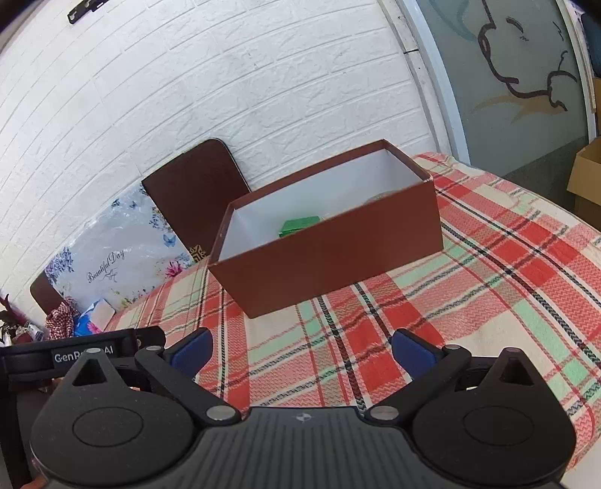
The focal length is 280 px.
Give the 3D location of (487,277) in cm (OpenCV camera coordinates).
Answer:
(19.0, 1.4, 24.6)

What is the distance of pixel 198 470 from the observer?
0.04m

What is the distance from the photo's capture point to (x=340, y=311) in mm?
315

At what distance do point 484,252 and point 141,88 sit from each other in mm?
694

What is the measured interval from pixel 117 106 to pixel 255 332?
22.75 inches

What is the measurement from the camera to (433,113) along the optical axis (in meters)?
0.56

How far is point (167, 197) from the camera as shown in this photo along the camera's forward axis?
0.56 m

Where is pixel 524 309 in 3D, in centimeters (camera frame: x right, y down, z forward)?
(19.9, 4.1, 19.3)

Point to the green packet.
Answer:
[298, 225]

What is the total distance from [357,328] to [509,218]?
24.5cm

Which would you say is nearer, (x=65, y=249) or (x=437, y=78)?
(x=437, y=78)

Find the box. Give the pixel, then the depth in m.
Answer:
(331, 259), 0.318 m

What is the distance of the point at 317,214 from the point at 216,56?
0.41 metres

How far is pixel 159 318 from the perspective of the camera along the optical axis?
19.45 inches

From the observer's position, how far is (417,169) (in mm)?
298

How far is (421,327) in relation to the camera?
0.24 metres

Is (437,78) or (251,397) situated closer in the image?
(251,397)

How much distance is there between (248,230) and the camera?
0.48m

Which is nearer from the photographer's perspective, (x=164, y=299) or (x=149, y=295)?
(x=164, y=299)
